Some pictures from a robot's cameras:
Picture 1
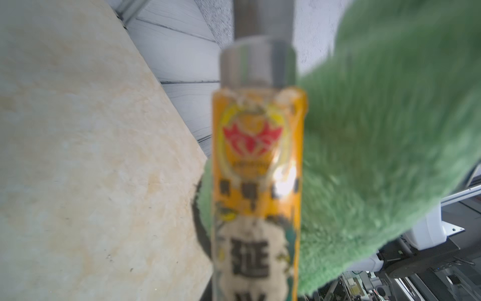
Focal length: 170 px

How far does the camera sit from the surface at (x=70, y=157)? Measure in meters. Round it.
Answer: 0.24
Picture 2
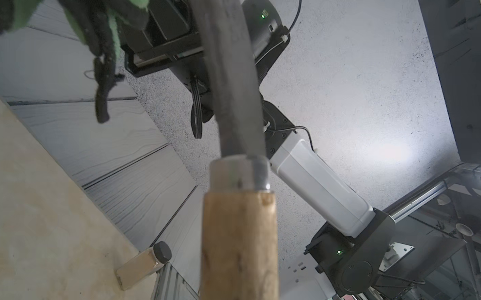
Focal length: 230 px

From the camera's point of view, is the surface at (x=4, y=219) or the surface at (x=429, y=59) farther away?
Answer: surface at (x=429, y=59)
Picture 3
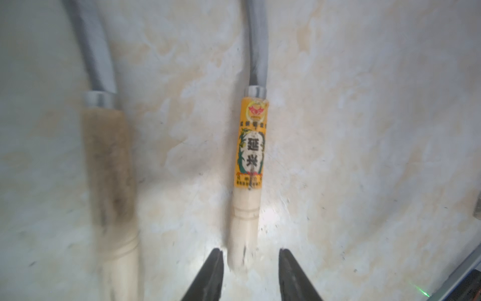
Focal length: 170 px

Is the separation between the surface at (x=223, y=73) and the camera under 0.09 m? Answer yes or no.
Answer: No.
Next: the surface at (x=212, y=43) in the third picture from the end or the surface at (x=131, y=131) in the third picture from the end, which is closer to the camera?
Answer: surface at (x=131, y=131) in the third picture from the end
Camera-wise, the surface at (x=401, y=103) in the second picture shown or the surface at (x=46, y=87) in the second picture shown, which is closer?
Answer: surface at (x=46, y=87) in the second picture shown
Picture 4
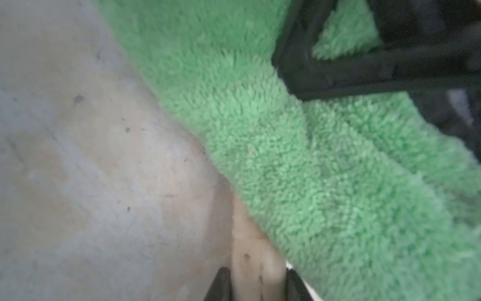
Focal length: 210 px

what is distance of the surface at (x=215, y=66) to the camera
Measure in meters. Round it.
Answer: 0.07
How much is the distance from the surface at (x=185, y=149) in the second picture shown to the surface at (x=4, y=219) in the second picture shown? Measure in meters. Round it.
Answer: 0.36
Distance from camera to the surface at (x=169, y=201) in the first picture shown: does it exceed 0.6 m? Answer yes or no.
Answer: No.
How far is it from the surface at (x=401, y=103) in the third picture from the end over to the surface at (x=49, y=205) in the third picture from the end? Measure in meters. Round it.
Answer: 0.85
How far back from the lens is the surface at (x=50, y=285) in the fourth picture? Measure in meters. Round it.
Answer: 0.08
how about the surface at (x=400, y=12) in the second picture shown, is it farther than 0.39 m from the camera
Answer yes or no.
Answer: Yes.
